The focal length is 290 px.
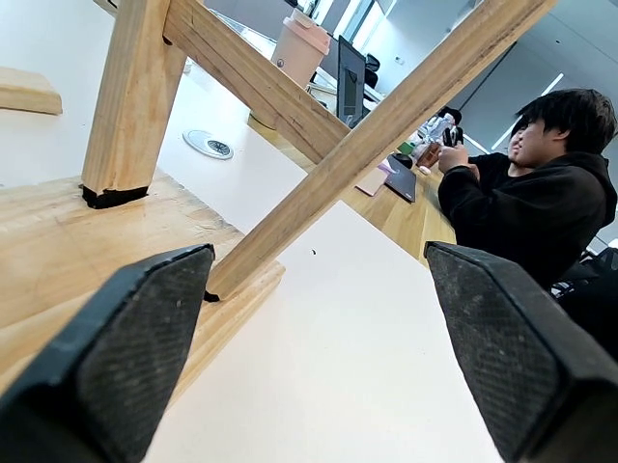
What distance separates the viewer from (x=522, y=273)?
67 millimetres

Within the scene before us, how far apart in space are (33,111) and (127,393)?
31.1 centimetres

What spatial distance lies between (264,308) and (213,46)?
16.9 cm

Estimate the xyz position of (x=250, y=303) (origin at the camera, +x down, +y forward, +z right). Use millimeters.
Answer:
(42, 204, -44)

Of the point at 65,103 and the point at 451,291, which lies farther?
the point at 65,103

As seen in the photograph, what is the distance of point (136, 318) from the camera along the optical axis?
0.061 m

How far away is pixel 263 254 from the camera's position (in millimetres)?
156

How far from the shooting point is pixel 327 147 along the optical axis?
14.5cm

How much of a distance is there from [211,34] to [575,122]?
100.9 centimetres

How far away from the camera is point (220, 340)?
178 mm

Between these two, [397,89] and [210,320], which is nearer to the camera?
[397,89]

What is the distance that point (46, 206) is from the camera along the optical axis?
170 mm

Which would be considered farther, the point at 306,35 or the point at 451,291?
the point at 306,35

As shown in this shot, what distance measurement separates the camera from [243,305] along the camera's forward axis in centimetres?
19.6

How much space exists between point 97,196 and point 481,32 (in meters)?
0.217

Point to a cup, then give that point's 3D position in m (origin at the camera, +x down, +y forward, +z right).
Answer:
(299, 44), at (-0.329, 0.487, -0.024)

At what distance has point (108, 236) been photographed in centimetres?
17.7

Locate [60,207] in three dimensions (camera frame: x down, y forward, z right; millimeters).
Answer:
(-21, 174, -151)
